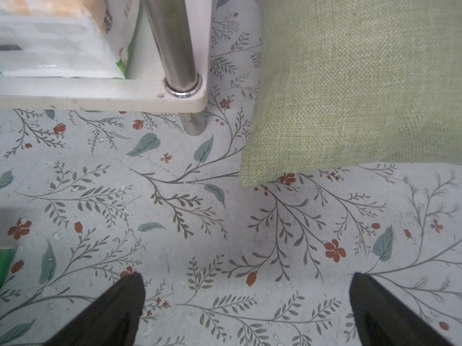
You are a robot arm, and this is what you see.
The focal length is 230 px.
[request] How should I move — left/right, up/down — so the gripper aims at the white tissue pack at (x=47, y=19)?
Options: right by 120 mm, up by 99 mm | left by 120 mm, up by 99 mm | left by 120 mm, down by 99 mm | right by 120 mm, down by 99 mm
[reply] left by 120 mm, up by 99 mm
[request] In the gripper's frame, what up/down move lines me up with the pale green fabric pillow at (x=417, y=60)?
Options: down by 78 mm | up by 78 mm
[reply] up by 78 mm
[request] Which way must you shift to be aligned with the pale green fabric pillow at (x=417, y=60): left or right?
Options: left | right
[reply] right
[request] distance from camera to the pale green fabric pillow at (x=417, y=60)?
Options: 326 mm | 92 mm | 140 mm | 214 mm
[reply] 140 mm
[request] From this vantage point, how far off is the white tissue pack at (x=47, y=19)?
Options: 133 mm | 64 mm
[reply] 133 mm
